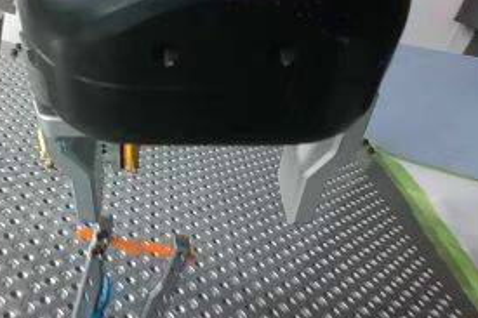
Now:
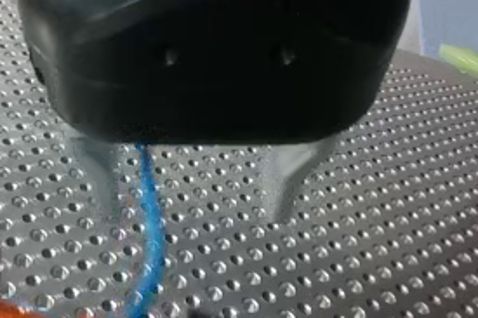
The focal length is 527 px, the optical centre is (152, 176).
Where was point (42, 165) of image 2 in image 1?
[9, 198]
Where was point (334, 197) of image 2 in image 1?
[220, 211]
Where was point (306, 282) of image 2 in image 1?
[205, 267]
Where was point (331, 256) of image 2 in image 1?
[220, 250]
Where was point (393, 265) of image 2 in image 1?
[262, 254]
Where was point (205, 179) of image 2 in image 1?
[130, 203]
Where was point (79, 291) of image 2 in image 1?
[53, 280]
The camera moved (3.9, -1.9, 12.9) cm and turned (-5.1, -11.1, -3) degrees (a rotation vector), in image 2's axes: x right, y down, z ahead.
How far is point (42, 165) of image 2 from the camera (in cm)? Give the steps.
Match in image 1: (9, 198)
Lens distortion: small
Without the rotation = (9, 198) rotated by (5.1, 11.1, 3) degrees = (115, 146)
Shift in x = 115 - 42 = 73 px
Pixels from centre = 115 - 152 = -37 px
Depth = (focal length · move right - pixels from centre · move ahead) / shift = (527 · 3.9 - (-37) · 12.9) / 73 = (2055.3 - (-477.3)) / 73 = 2532.6 / 73 = 34.7 cm
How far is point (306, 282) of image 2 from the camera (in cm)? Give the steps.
Match in image 1: (205, 267)
Lens distortion: small
Without the rotation = (205, 267) rotated by (5.1, 11.1, 3) degrees = (306, 227)
Shift in y = 227 - 282 = -55 px
Pixels from centre = 227 - 176 = 51 px
Depth = (focal length · move down - pixels from centre · move ahead) / shift = (527 · (-1.9) - 51 · 12.9) / (-55) = (-1001.3 - 657.9) / (-55) = -1659.2 / (-55) = 30.2 cm
